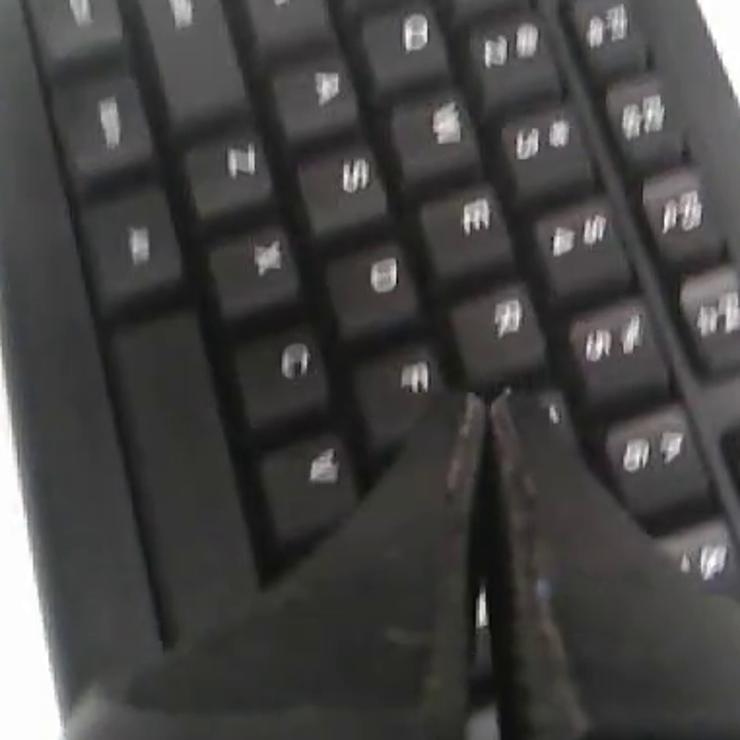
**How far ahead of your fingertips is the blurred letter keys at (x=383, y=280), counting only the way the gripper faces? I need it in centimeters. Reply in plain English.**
About 5.8 centimetres, forward only.

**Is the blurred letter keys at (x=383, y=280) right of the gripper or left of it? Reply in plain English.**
Left!

